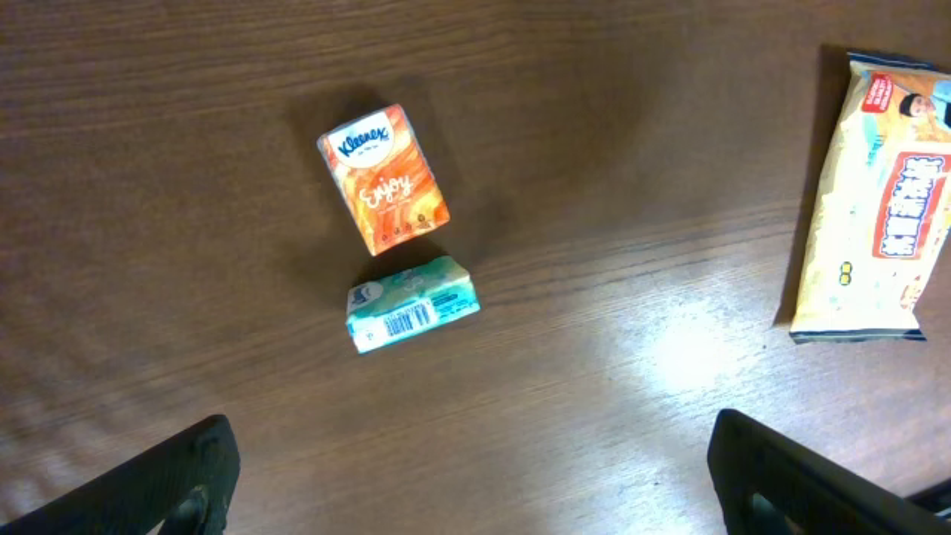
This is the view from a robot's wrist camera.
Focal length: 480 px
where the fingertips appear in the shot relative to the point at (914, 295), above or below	below
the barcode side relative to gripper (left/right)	left
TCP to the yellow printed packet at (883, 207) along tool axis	29.2 cm
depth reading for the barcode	27.3 cm
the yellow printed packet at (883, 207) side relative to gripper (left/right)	right
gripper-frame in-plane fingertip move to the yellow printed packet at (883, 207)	32.4 cm right / 5.1 cm down
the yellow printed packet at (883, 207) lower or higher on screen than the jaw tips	higher
